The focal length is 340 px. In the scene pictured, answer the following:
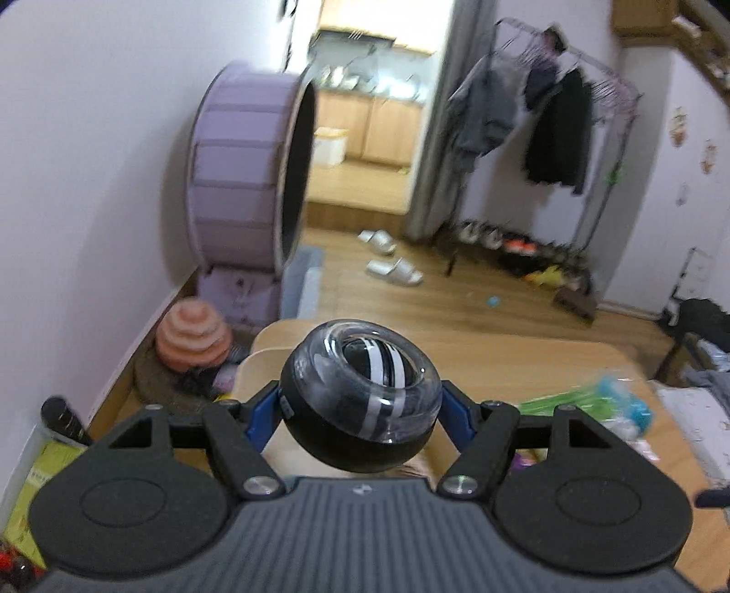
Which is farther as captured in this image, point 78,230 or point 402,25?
point 402,25

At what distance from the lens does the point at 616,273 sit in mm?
1668

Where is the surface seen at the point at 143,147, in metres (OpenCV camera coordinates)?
(-0.580, -0.420, 0.690)

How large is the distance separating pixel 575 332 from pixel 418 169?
4.145 ft

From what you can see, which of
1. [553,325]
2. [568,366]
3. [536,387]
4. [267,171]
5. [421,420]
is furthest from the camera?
[553,325]

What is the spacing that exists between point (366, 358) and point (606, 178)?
2383 millimetres

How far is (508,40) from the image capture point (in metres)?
1.288

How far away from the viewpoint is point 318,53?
2.878 meters

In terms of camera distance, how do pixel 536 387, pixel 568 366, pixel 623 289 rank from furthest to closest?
1. pixel 623 289
2. pixel 568 366
3. pixel 536 387

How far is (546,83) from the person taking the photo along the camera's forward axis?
4.111 ft

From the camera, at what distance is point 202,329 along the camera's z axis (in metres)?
0.854

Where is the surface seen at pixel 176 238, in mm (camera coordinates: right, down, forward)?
(-644, -232, 1043)

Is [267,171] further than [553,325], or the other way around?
[553,325]

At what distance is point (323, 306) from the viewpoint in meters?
1.349

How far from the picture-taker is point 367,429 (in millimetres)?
108

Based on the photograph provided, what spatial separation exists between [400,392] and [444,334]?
313mm

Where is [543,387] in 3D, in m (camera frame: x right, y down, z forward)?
(0.217, 0.098, 0.356)

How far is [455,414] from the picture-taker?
11.9 cm

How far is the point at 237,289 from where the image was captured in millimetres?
1103

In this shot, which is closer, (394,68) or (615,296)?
(615,296)

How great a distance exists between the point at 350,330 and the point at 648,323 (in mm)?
2707

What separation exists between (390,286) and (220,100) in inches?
42.47

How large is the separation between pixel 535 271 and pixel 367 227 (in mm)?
1091
